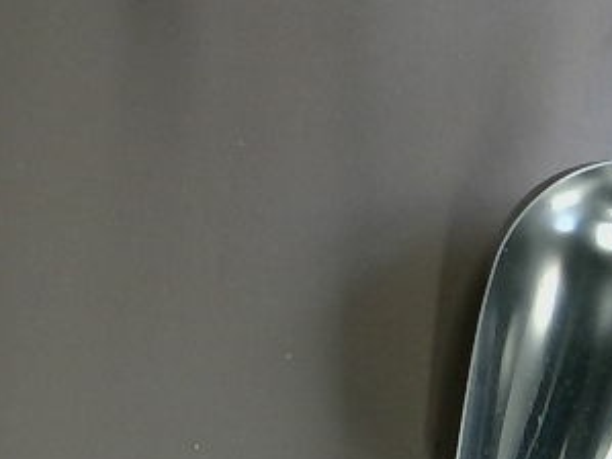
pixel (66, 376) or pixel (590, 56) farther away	pixel (590, 56)
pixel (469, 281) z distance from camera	35 cm
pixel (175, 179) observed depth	33 cm
